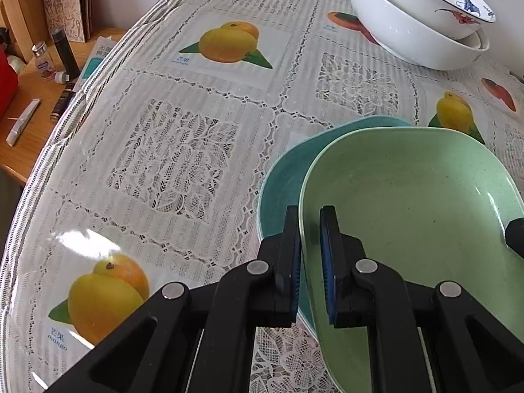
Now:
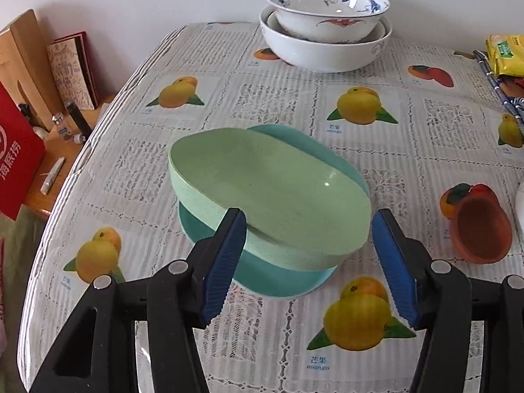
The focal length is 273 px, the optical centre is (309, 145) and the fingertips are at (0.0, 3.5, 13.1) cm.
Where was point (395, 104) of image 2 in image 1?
[483, 122]
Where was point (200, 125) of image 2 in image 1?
[274, 99]
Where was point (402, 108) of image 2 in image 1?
[489, 128]
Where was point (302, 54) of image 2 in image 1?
[407, 36]
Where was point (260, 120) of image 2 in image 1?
[361, 111]
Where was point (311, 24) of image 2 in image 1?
[429, 7]
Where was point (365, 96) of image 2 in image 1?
[459, 105]
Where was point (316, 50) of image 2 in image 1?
[426, 38]
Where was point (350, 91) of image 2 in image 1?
[446, 96]
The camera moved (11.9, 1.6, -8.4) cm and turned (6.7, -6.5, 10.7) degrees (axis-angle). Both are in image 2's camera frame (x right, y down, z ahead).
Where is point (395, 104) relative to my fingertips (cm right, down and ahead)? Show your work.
Same point in image 1: (483, 122)
Lens distortion: too large to triangulate
Estimated depth ~ 33.9 cm
Right of the camera ~ 11.2 cm
Down from the camera ~ -5.3 cm
Offset = (right, down, depth) - fingertips = (11.2, -5.3, 33.9) - (0.0, 3.5, 13.1) = (11.2, -8.8, 20.8) cm
If I closed now, would that point be between the fingertips? no
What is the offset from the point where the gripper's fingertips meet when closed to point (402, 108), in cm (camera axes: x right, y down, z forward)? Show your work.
Same point in image 1: (489, 128)
Lens distortion: too large to triangulate
Estimated depth ~ 33.5 cm
Right of the camera ~ 12.0 cm
Down from the camera ~ -4.7 cm
Offset = (right, down, depth) - fingertips = (12.0, -4.7, 33.5) - (0.0, 3.5, 13.1) = (12.0, -8.2, 20.4) cm
If I closed now, would that point be between the fingertips? no
